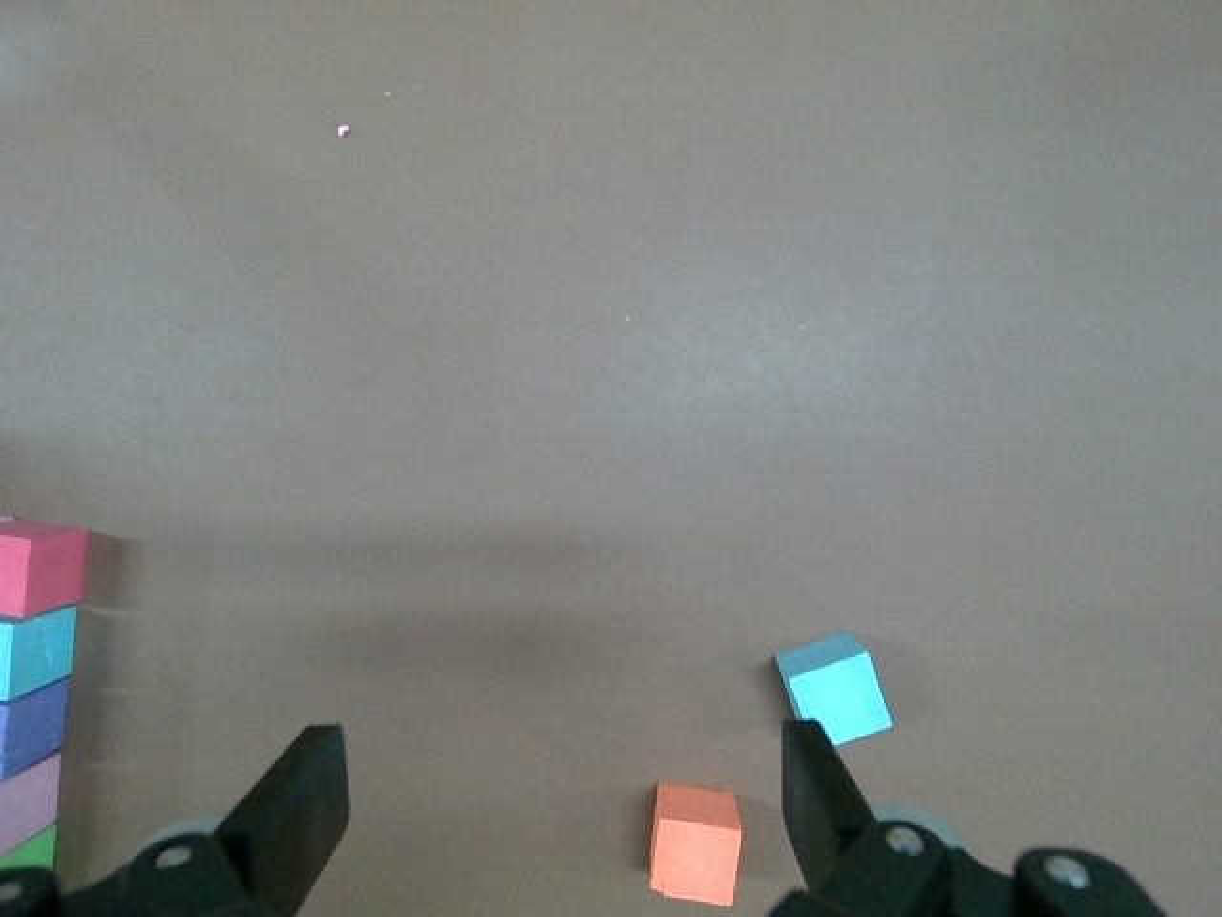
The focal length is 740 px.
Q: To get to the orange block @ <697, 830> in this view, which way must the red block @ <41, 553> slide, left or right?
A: right
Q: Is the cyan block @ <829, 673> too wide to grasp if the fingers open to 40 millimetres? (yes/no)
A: yes
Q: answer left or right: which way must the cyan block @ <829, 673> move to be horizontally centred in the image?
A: left
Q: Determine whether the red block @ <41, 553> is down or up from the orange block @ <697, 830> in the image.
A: up
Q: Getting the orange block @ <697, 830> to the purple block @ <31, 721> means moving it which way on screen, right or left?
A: left
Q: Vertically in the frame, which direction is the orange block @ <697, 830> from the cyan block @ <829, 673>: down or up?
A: down
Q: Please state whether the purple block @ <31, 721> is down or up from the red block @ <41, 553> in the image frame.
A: down
